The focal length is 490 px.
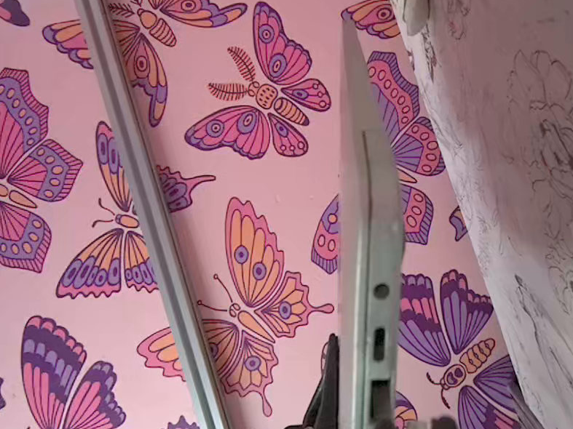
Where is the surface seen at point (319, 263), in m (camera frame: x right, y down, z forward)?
(0.051, 0.062, 0.705)

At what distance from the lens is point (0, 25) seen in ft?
2.607

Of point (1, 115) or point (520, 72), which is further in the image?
point (1, 115)

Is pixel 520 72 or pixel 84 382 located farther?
pixel 84 382

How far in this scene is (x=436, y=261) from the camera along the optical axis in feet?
2.204

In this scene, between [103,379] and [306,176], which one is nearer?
[306,176]

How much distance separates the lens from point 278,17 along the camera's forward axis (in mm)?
715

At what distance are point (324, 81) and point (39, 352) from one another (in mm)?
516

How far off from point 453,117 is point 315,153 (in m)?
0.294

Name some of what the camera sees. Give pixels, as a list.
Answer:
- ports (378, 341)

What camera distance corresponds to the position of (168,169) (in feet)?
2.450

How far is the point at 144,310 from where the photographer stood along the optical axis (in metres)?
0.755

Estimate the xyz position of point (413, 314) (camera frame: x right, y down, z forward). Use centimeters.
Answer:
(18.0, 13.0, 67.9)

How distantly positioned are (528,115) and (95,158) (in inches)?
25.57

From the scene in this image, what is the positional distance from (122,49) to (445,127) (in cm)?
48.9

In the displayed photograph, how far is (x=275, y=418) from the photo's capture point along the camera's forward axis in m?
0.720

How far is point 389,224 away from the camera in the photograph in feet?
0.350

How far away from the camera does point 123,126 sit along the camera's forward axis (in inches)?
28.69
